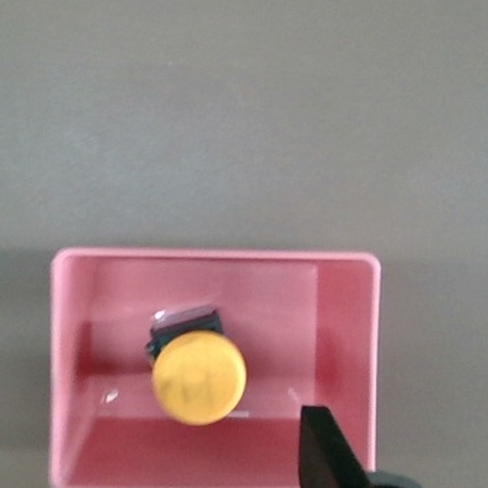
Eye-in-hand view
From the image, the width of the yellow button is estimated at 1.5 inches.
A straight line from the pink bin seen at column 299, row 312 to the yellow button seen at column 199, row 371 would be 4.0 inches long.
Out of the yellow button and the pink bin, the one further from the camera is the pink bin.
